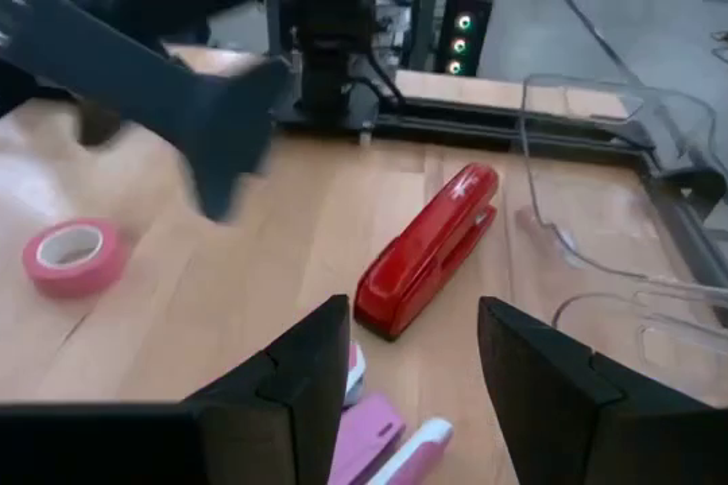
Is the pink tape roll at <74, 255> left or right of the gripper, and by how much (centimetres)?
Answer: 24.8 centimeters to the left.
Check whether the end effector's approach axis comes within 5 centimeters of the red stapler at <410, 271>.
Answer: no
The pink tape roll at <74, 255>: how far in front of the fingers, along the direction the hand points (centimetres)?
Answer: 21.8 centimeters.
Project the fingertip-to-red stapler at <410, 271> vector onto the approach axis: how long is it (centimetres)?
Answer: 17.6 centimeters more.
